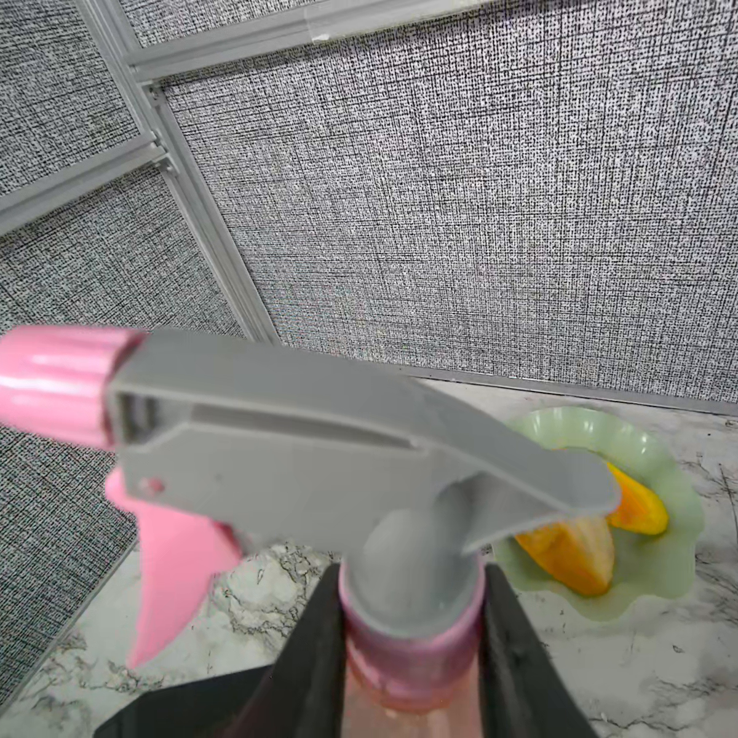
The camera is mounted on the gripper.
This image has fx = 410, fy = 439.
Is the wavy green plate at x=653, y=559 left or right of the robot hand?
Right
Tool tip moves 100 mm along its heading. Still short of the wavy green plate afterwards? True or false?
True
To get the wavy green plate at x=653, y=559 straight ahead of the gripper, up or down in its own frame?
Down
